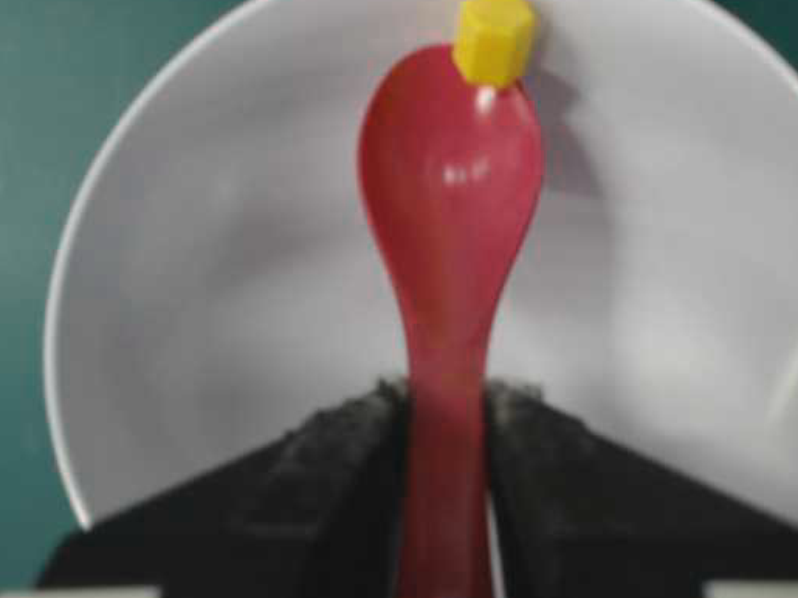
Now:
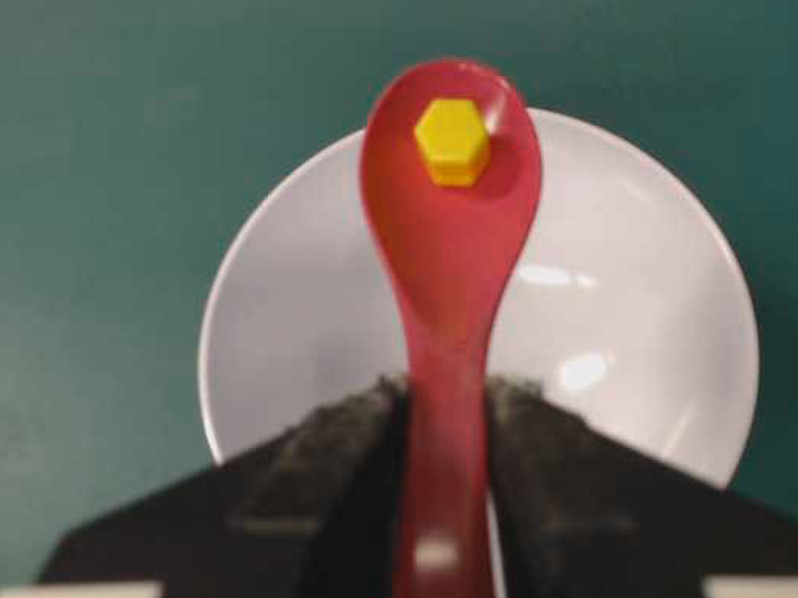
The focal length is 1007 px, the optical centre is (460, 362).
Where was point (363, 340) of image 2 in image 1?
[304, 270]
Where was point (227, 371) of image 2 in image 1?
[90, 369]
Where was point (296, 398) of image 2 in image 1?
[205, 373]
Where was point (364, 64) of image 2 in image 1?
out of view
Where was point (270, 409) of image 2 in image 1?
[163, 403]
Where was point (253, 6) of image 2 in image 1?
out of view
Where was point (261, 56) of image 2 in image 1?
out of view
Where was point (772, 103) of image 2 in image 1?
out of view
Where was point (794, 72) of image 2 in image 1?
out of view
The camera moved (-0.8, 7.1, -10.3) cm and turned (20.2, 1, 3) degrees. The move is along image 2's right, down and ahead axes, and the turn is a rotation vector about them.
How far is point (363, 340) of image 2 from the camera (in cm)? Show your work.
Match in image 1: (304, 270)
Lens distortion: small
With the camera's turn undone = (304, 270) rotated by (-20.2, -1, -3) degrees = (285, 641)
Disparity in y = 641 - 340 = 301 px
Pixels from centre = 641 - 362 = 279 px
Depth = (focal length · move down - pixels from centre · move ahead) / disparity = (1007 · 7.1 - 279 · (-10.3)) / 301 = (7149.7 - (-2873.7)) / 301 = 10023.4 / 301 = 33.3 cm
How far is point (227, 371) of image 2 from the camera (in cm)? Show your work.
Match in image 1: (90, 369)
Lens distortion: small
With the camera's turn undone = (90, 369) rotated by (-20.2, -1, -3) degrees = (53, 764)
Disparity in y = 764 - 371 = 393 px
Pixels from centre = 764 - 362 = 402 px
Depth = (focal length · move down - pixels from centre · move ahead) / disparity = (1007 · 7.1 - 402 · (-10.3)) / 393 = (7149.7 - (-4140.6)) / 393 = 11290.3 / 393 = 28.7 cm
